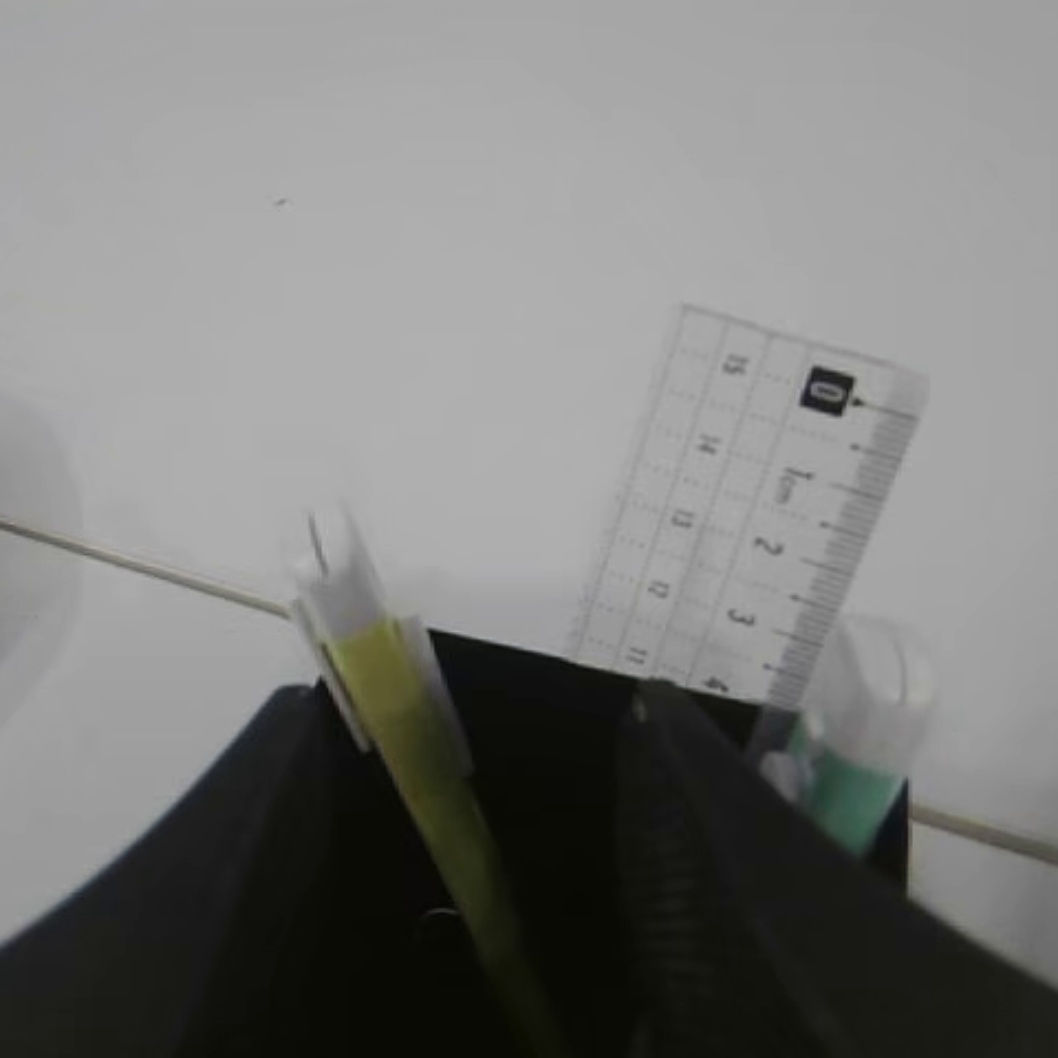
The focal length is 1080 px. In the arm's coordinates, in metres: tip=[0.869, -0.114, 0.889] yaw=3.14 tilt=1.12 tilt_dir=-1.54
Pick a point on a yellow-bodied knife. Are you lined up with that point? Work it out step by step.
Yellow-bodied knife: pixel (422, 752)
Spot straight below the gripper: (485, 841)
Gap right in the image: about -0.007 m
Gap up in the image: about 0.006 m
Image right, in the arm's axes = (cos(yaw), sin(yaw)) = (cos(3.14), sin(3.14)) = (-1.000, 0.002)
Image up, in the arm's axes = (-sin(yaw), cos(yaw)) = (-0.002, -1.000)
Move = gap right * image right + gap up * image up = -0.007 * (-1.000, 0.002) + 0.006 * (-0.002, -1.000) = (0.007, -0.006) m
Goal = tip + move = (0.869, -0.114) + (0.007, -0.006) = (0.876, -0.120) m
Distance to move = sqrt(0.007^2 + (-0.006)^2) = 0.009 m
Lined up (within 0.02 m)? 0.009 < 0.02, so yes
